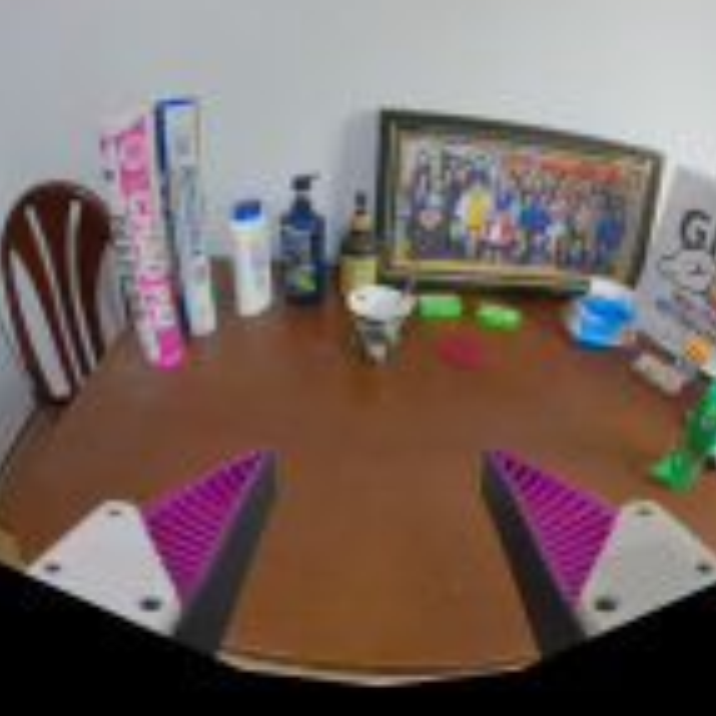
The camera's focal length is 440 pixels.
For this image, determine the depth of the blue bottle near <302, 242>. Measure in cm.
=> roughly 74.1 centimetres
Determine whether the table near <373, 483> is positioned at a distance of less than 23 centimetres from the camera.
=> no
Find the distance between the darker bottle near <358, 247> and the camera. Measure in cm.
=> roughly 76.0 centimetres
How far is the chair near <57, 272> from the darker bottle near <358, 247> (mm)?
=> roughly 722 millimetres
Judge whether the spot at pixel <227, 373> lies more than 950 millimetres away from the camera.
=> no
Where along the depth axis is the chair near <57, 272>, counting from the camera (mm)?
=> roughly 844 millimetres
